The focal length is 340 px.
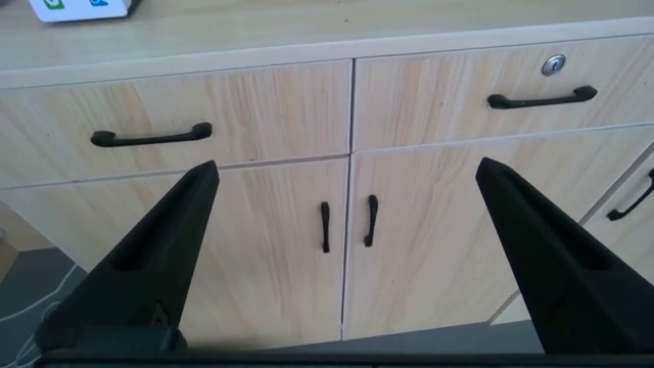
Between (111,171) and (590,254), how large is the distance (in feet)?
1.595

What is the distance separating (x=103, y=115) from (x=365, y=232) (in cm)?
45.7

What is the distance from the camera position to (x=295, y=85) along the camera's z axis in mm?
365

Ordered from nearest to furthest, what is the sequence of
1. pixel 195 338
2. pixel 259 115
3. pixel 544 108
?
pixel 259 115 < pixel 544 108 < pixel 195 338

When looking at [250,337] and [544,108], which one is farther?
[250,337]

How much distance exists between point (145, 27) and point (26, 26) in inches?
5.18

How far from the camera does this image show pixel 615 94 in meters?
0.460

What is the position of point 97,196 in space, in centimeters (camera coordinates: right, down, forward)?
(-31.9, 1.8, 46.6)

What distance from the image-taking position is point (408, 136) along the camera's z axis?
46.7cm

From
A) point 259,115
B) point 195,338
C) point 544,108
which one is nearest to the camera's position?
point 259,115

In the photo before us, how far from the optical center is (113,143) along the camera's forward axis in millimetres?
378

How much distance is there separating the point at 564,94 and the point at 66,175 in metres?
0.659

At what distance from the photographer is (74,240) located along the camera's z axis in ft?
1.788

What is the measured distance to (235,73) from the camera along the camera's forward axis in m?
0.344

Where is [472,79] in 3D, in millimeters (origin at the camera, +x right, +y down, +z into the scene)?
(178, -127, 407)

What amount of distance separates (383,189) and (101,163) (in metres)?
0.400

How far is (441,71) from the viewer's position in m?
0.388

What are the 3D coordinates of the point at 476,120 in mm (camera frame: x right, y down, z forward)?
(209, -89, 465)

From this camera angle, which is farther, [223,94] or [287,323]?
[287,323]

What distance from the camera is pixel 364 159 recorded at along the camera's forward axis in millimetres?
486

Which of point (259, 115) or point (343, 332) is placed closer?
point (259, 115)

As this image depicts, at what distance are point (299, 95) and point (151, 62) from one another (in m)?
0.151

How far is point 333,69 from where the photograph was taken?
0.357 m
